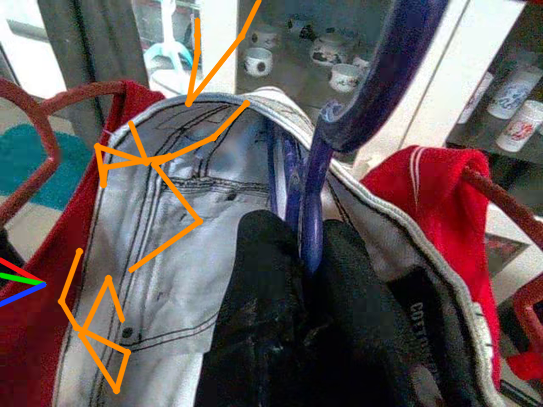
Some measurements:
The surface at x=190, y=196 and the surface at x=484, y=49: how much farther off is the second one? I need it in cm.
about 33.8 centimetres

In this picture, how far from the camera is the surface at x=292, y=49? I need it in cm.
about 69.5 centimetres

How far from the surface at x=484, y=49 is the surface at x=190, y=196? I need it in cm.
about 52.2 centimetres

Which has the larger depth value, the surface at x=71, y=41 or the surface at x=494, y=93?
the surface at x=71, y=41

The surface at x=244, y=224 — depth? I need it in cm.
about 8.4 centimetres

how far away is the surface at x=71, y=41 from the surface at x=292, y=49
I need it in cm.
about 63.9 centimetres

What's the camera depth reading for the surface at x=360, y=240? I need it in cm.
about 8.4 centimetres

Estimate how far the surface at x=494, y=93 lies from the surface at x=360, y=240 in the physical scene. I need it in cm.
about 65.7 centimetres

